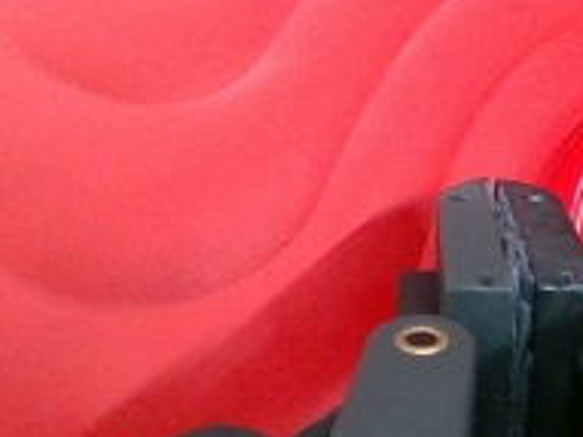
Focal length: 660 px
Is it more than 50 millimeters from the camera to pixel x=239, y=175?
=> yes
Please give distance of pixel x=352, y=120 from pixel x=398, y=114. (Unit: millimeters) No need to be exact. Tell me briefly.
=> That's roughly 10 millimeters.
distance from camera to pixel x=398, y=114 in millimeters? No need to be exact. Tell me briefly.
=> Depth: 131 millimeters.
